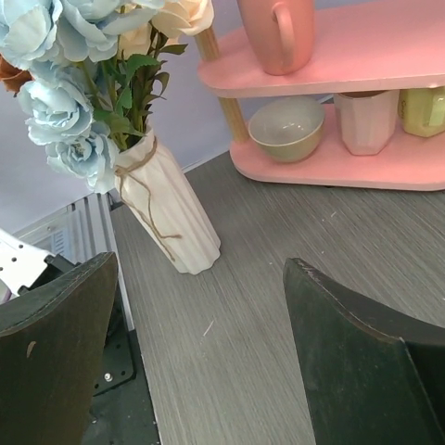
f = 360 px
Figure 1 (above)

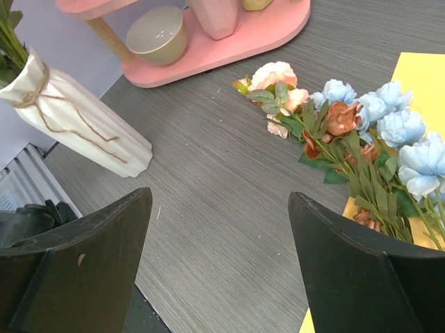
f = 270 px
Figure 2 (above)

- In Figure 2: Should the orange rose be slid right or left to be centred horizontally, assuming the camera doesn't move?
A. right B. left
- B
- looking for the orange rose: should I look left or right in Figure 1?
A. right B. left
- B
